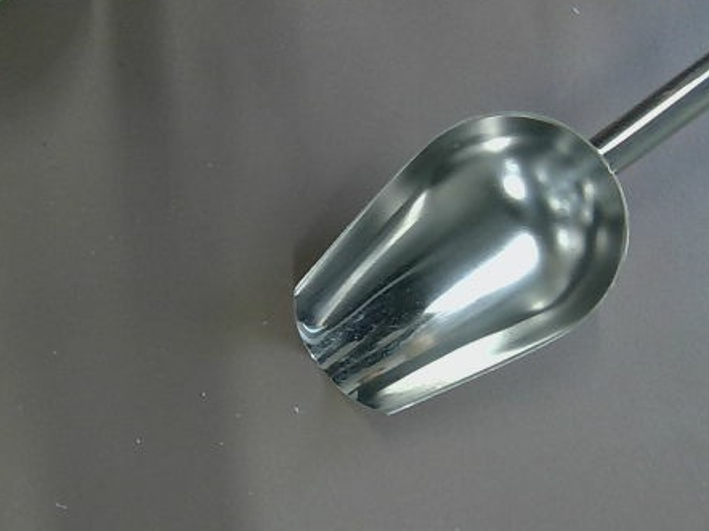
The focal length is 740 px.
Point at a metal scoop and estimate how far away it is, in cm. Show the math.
Position in the image: (461, 267)
Edge pixels: (489, 116), (625, 252)
Apparent size = sqrt((625 - 489)^2 + (252 - 116)^2) = 192 px
True size ≈ 7.8 cm
Distance = focal length * true size / apparent size = 740 * 7.8 / 192 = 30.1 cm
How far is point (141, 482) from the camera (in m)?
0.34
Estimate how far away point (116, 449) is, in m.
0.34
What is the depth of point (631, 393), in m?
0.34
